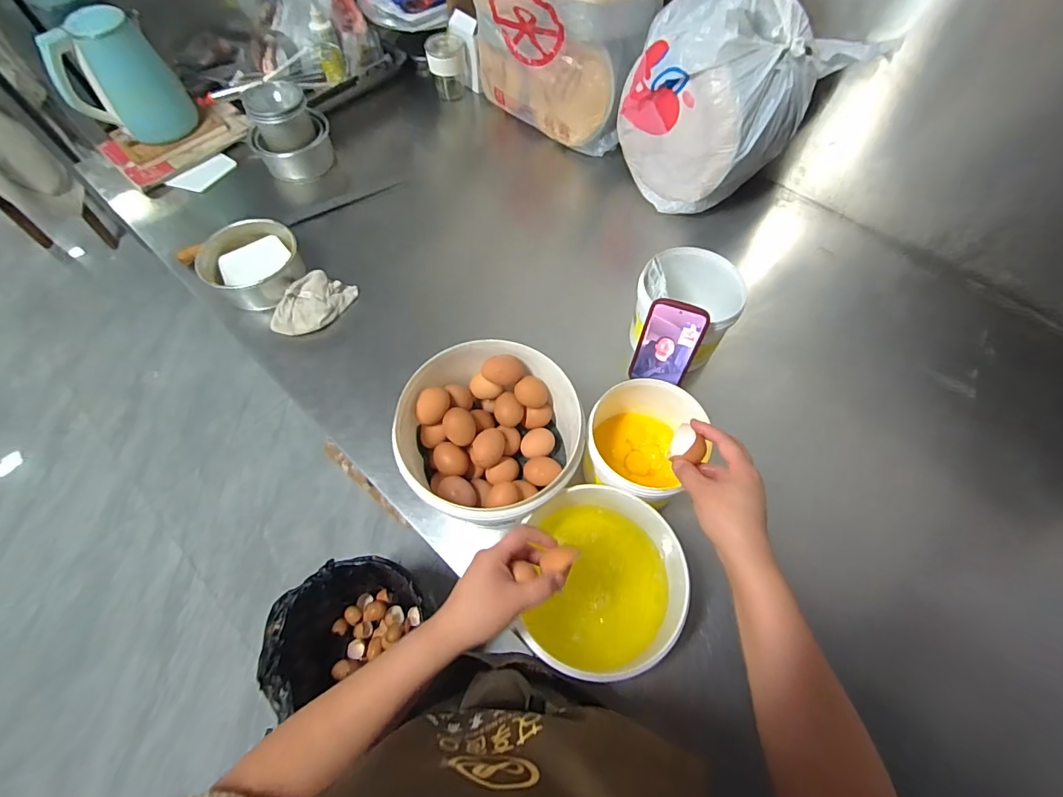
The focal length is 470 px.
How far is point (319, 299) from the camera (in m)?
0.80
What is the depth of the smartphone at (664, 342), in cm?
69.3
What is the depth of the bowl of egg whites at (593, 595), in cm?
57.2
